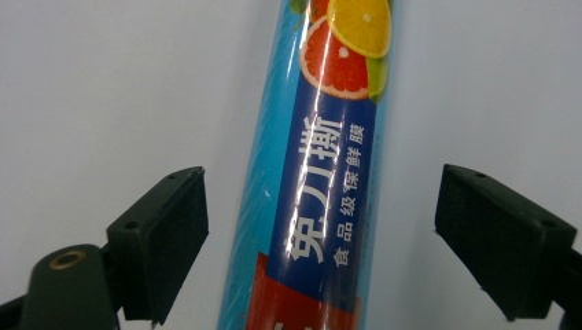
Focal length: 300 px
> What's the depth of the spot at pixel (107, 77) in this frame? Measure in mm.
That's 190 millimeters.
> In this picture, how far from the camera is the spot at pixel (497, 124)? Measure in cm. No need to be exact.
I'd say 16 centimeters.
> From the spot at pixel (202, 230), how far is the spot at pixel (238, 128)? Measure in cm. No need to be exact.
About 9 centimeters apart.
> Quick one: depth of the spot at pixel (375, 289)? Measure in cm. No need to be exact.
I'd say 15 centimeters.
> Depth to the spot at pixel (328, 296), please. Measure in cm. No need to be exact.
Its depth is about 10 centimeters.
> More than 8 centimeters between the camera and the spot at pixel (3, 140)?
yes
